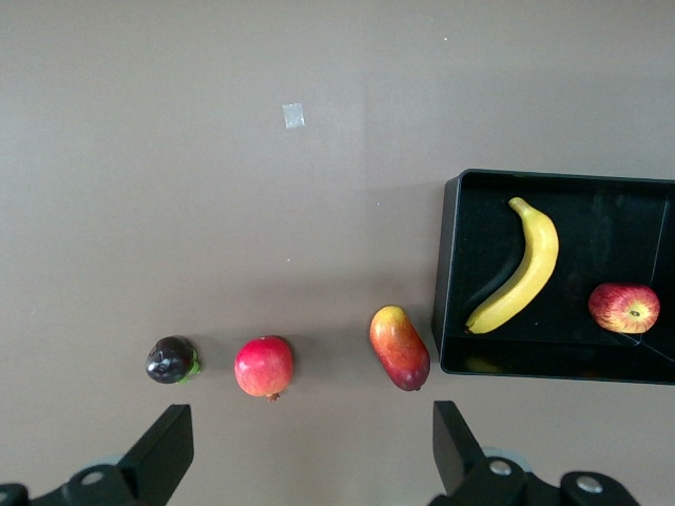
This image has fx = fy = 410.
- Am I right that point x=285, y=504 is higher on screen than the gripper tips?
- No.
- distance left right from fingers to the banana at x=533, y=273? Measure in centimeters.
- Roughly 25.9 cm to the right.
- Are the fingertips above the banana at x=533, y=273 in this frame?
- No.
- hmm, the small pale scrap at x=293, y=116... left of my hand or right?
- I'm going with left.
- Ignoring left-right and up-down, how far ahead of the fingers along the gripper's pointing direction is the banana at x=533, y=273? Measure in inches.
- It's 14.4 in.
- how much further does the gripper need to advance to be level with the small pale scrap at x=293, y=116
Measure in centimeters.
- It's 38.4 cm.
